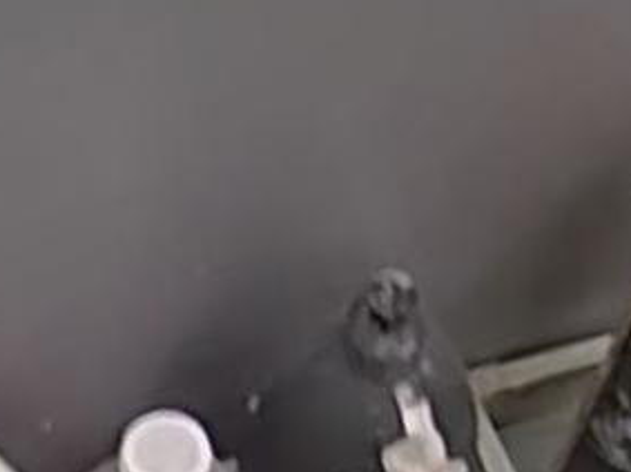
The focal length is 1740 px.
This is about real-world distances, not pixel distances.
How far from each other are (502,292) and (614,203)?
6.4 centimetres

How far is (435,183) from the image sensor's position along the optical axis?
0.816 metres

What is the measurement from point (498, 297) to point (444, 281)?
0.082ft

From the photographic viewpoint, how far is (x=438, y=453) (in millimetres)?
655

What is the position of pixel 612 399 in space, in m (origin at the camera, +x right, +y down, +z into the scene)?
(0.130, 0.073, 0.797)

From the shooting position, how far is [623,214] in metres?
0.775

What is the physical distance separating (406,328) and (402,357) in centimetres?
1.1

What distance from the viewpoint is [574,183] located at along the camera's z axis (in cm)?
78.0

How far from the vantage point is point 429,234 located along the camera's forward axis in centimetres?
81.0

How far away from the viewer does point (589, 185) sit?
776 mm

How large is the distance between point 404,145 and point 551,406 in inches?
5.95

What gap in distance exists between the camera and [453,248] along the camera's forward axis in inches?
31.87

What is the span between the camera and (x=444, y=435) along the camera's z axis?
66.9 centimetres

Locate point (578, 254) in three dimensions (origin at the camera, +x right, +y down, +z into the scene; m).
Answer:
(0.114, 0.009, 0.786)

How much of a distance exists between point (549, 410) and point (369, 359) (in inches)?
10.36

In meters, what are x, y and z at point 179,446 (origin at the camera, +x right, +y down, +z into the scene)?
(-0.048, 0.075, 0.617)

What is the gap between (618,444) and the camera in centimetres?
80.3
